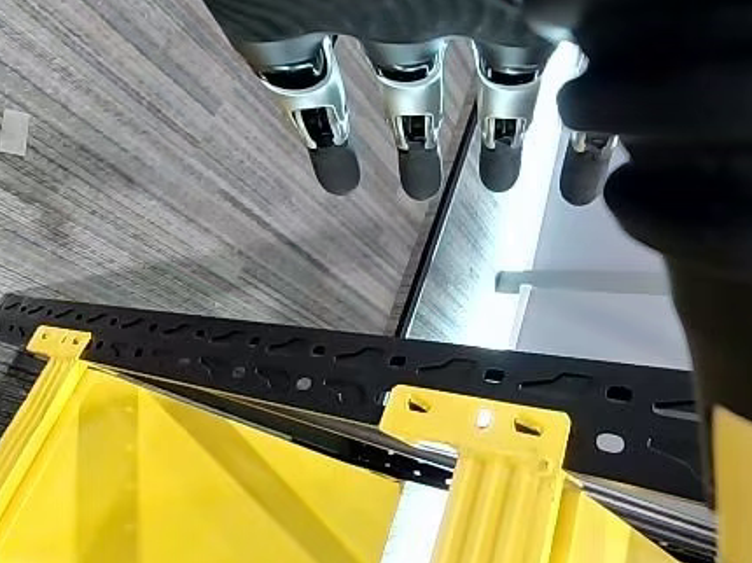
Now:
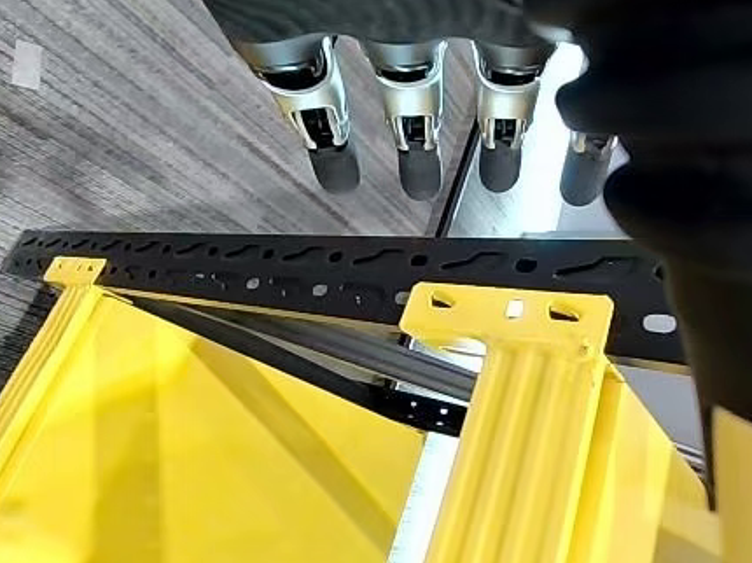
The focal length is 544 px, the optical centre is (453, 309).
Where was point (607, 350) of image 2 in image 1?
[565, 466]
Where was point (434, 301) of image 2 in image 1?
[411, 405]
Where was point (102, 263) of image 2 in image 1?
[87, 336]
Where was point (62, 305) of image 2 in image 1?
[46, 377]
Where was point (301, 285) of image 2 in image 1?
[286, 378]
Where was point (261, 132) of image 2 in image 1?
[243, 186]
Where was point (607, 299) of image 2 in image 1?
[565, 416]
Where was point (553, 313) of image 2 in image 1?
[518, 426]
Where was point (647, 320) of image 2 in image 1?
[600, 439]
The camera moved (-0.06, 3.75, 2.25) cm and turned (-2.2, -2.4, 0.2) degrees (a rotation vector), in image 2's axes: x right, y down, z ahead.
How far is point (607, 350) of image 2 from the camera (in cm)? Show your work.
Match in image 1: (565, 466)
Lens distortion: small
With the camera's turn undone = (565, 466) rotated by (2.2, 2.4, -0.2) degrees = (588, 445)
Parallax in y = 445 - 350 = 95 px
Pixels from centre = 445 - 309 = 136 px
Depth = (focal length * move down - pixels from centre * move ahead) / parallax = (544 * 3.75 - 136 * 2.25) / 95 = (2040 - 306) / 95 = 1734 / 95 = 18.3 cm
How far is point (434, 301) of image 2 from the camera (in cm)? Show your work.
Match in image 1: (411, 405)
Lens distortion: small
With the camera's turn undone = (411, 405) rotated by (2.2, 2.4, -0.2) degrees = (434, 384)
Parallax in y = 384 - 301 = 83 px
Pixels from centre = 384 - 309 = 75 px
Depth = (focal length * move down - pixels from centre * move ahead) / parallax = (544 * 3.75 - 75 * 2.25) / 83 = (2040 - 168.75) / 83 = 1871.25 / 83 = 22.5 cm
